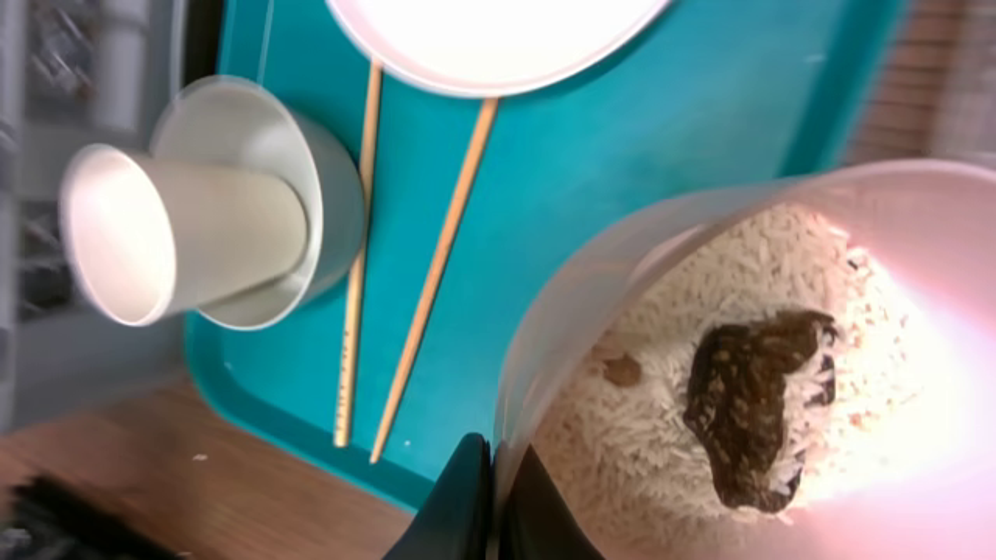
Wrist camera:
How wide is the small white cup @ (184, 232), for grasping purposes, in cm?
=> 6.7 centimetres
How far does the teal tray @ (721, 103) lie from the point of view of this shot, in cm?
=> 21.6 centimetres
